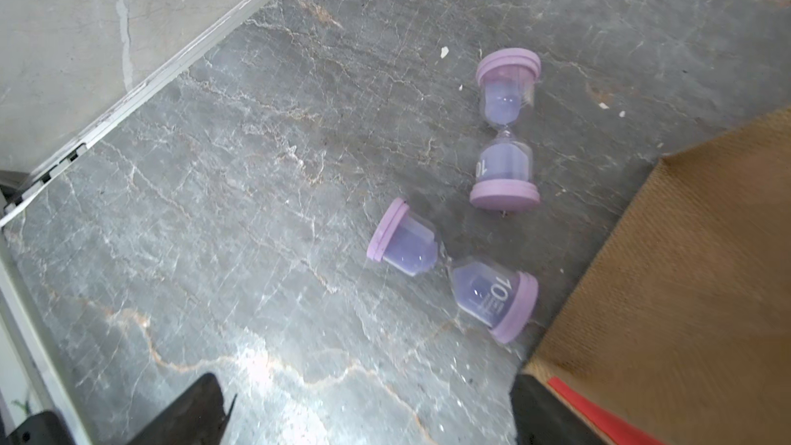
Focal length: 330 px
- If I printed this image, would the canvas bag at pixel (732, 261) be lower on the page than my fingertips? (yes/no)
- No
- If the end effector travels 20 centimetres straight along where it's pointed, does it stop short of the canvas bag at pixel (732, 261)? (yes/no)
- No
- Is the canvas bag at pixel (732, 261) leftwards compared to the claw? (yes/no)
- No
